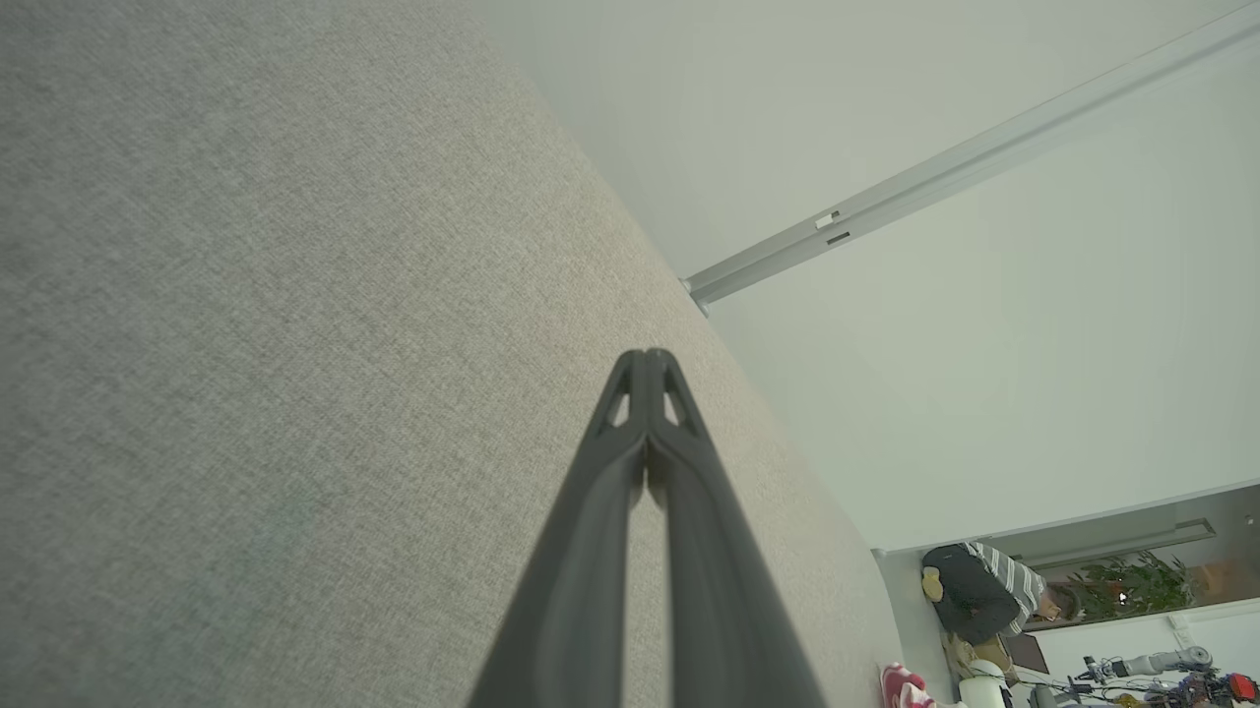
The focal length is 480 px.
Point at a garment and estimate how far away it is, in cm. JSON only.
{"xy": [977, 608], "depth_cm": 258.1}
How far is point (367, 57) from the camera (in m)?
0.212
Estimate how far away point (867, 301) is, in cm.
77.9
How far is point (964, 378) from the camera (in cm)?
85.1
